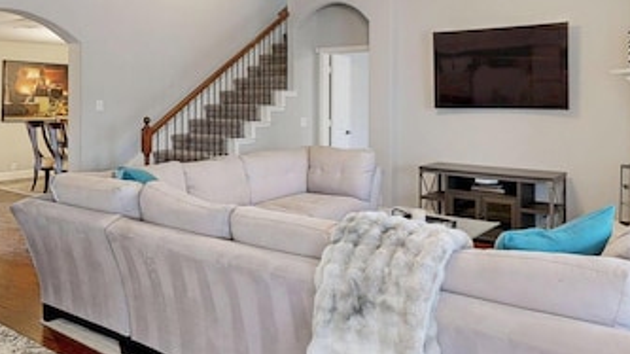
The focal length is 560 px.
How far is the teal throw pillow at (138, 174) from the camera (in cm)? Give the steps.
Edges: (114, 170), (157, 179)
Real size ≈ 29.3 cm
Size in the image = √((157 - 114)² + (179 - 170)²) = 44 px
Depth = focal length · real size / size in the image = 560 · 29.3 / 44 = 372.9 cm
